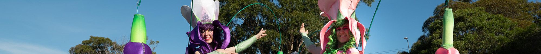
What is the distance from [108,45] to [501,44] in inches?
614

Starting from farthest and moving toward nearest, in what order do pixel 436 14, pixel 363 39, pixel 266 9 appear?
1. pixel 436 14
2. pixel 266 9
3. pixel 363 39

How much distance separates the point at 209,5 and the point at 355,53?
227 centimetres

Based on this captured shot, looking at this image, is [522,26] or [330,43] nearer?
[330,43]

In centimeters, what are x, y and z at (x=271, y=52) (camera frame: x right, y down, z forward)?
(4, 76, 1619)

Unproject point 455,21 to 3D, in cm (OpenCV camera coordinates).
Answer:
(595, -19, 1775)

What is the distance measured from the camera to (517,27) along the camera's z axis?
18.3 metres

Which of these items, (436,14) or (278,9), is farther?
(436,14)

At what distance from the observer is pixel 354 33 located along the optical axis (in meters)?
5.44

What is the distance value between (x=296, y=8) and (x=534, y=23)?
28.1 ft

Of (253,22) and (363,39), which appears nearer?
(363,39)

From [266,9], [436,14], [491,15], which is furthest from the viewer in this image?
[436,14]

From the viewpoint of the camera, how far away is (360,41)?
14.6 metres

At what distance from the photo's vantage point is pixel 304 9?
15836mm

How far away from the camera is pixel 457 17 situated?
17188 mm

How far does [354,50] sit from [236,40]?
944 cm

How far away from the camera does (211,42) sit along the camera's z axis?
6527 millimetres

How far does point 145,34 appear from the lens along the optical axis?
526 centimetres

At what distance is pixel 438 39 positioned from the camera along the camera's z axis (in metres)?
16.9

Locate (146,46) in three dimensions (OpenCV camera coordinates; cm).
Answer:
(-117, 19, 523)

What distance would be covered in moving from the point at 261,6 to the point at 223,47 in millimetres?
8869

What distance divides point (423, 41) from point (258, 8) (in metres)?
7.00

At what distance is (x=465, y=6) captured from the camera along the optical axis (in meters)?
21.1
